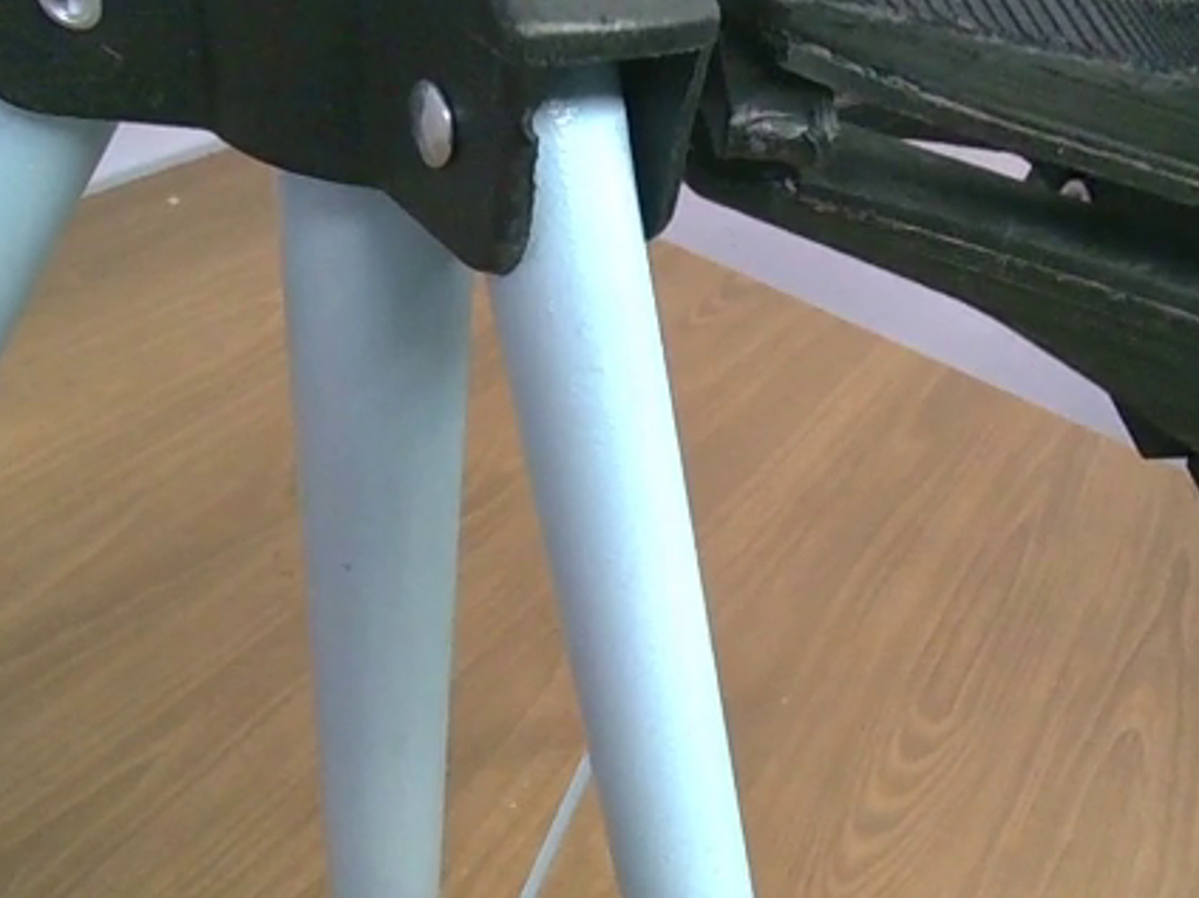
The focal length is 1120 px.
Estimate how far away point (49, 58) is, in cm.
8.9
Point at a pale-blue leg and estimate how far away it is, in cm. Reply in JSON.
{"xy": [576, 310], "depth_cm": 8.4}
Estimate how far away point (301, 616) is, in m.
0.402
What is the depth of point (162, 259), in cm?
55.0
